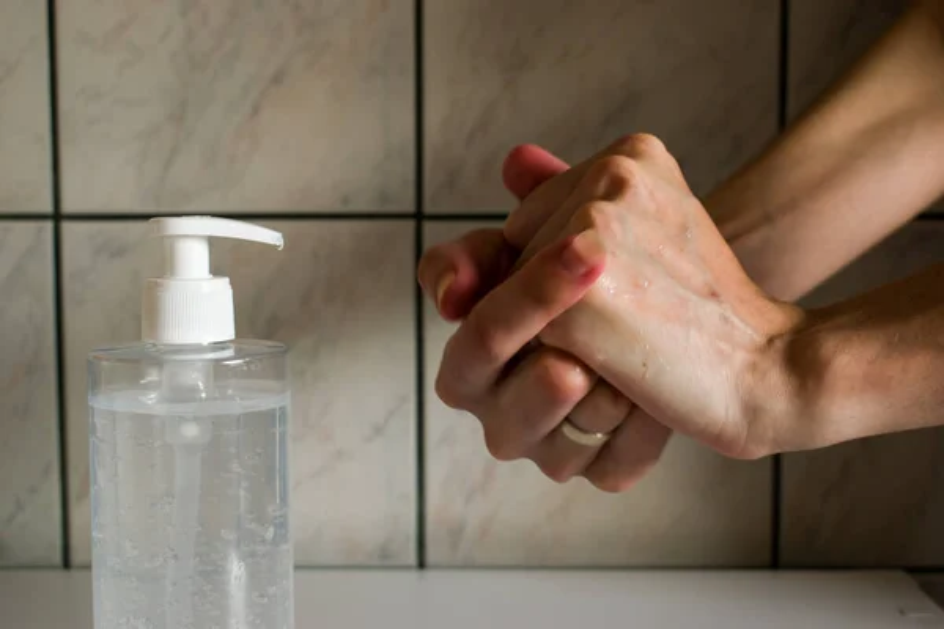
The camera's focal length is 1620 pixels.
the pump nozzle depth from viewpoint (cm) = 60.3
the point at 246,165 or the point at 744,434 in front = point at 744,434
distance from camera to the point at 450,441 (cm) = 75.3
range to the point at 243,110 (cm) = 73.8
